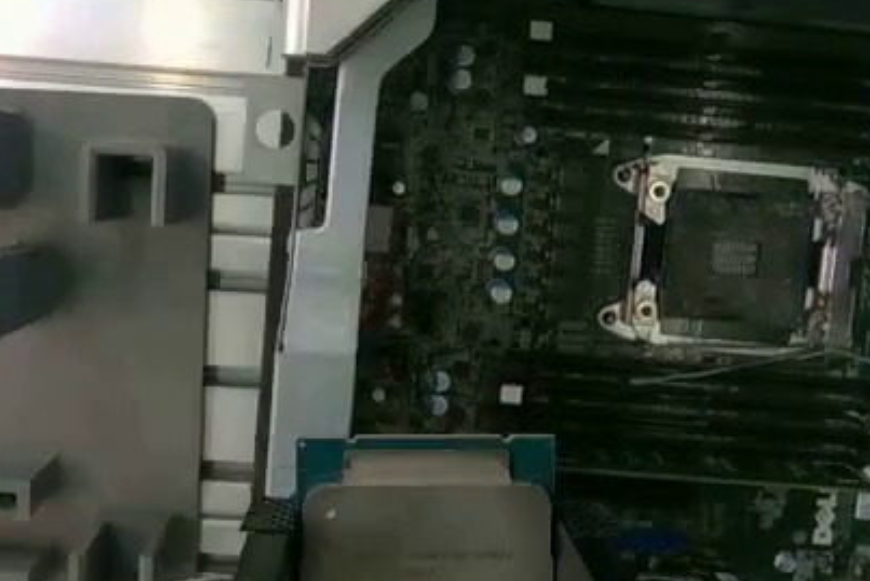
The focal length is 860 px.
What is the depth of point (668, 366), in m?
0.339
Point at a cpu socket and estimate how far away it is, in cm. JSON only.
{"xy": [748, 245], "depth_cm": 33.6}
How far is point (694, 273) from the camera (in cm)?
33.6
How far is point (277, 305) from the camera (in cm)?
33.5
